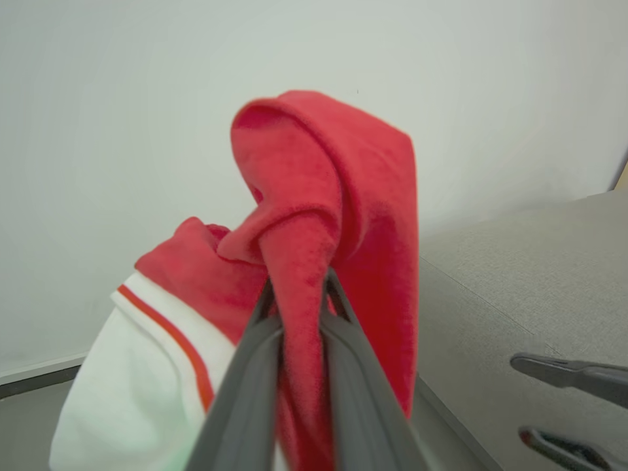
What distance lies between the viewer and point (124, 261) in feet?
2.101

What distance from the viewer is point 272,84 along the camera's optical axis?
633 mm

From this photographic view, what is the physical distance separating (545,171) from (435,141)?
1.913ft

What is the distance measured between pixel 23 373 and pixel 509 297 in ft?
3.181

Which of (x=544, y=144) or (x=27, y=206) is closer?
(x=27, y=206)

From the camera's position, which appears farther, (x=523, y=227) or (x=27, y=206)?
(x=523, y=227)

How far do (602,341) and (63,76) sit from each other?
0.881 meters

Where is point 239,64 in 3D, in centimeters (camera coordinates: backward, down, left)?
(-59.1, -31.8, 13.7)

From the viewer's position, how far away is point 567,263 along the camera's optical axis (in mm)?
565

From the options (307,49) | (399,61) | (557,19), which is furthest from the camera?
(557,19)

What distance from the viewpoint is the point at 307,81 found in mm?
662

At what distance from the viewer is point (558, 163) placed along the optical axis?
118.9cm

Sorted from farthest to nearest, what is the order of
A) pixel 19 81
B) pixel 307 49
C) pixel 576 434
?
pixel 307 49, pixel 19 81, pixel 576 434

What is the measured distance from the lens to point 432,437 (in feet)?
2.039

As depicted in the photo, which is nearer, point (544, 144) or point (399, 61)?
point (399, 61)

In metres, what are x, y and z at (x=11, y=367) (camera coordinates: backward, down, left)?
(-0.612, 0.284, 0.651)

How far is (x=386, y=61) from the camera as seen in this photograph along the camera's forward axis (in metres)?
0.720

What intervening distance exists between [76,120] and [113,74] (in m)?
0.098

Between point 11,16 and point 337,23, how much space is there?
1.766 feet

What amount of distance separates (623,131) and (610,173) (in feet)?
0.568

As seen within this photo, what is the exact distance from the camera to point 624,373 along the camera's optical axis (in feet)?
0.531

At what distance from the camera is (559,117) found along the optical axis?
1070mm

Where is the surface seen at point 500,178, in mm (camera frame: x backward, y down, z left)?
(-1080, -186, -613)
